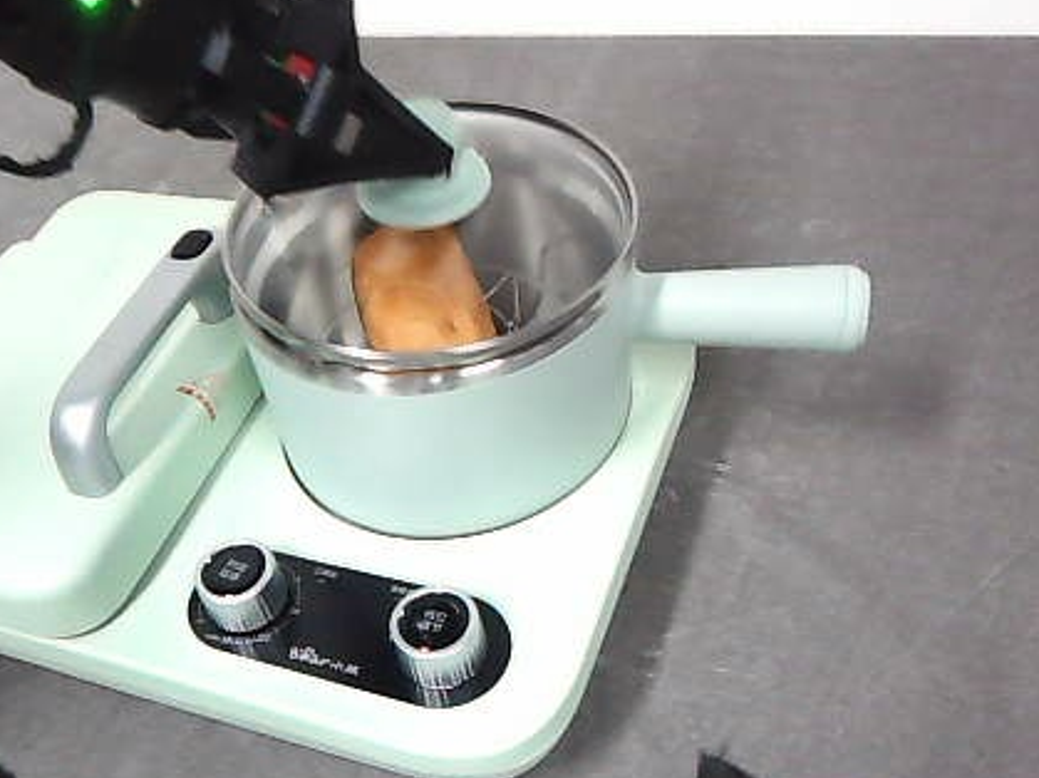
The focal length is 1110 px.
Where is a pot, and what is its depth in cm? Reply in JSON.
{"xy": [447, 442], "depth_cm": 40.3}
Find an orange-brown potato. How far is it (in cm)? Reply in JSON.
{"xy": [420, 298], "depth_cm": 41.6}
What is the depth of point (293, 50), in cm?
35.5
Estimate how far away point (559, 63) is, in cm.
76.1
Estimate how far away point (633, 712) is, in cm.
44.3
